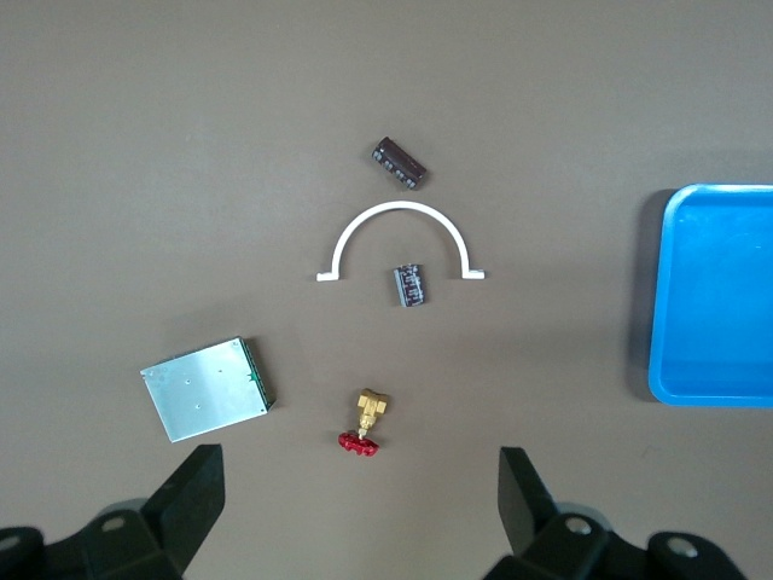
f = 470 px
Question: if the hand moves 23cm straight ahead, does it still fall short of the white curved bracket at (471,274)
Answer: yes

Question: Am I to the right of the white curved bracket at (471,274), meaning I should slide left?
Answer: no

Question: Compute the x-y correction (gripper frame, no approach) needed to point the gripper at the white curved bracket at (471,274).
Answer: 10.5cm to the right, then 5.2cm up

